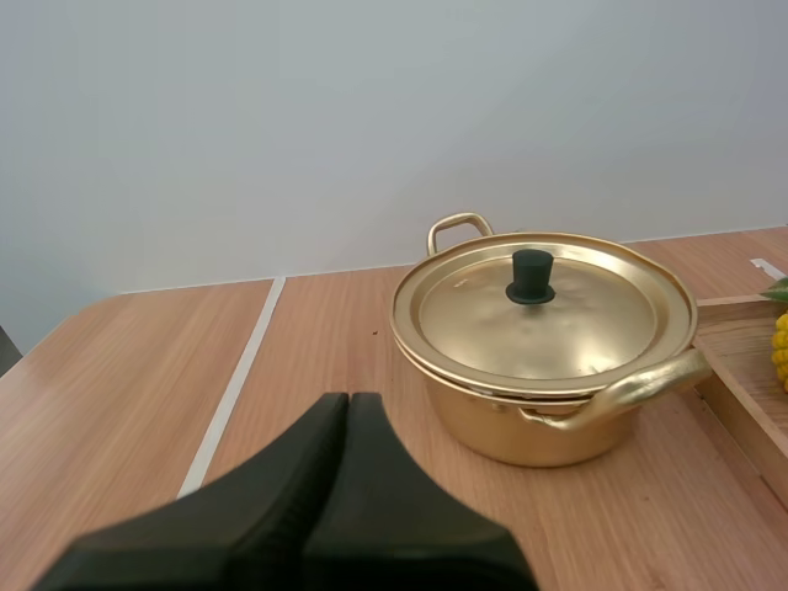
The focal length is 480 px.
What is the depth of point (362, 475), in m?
0.076
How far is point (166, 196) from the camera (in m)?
0.463
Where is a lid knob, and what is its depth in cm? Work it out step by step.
Pixel: (530, 288)
Opposite edges: (530, 249), (530, 303)
Size in the image = 303 - 249 = 54 px
Actual size: about 3.1 cm
Distance = focal length * actual size / size in the image = 480 * 3.1 / 54 = 27.6 cm
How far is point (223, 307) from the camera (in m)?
0.470
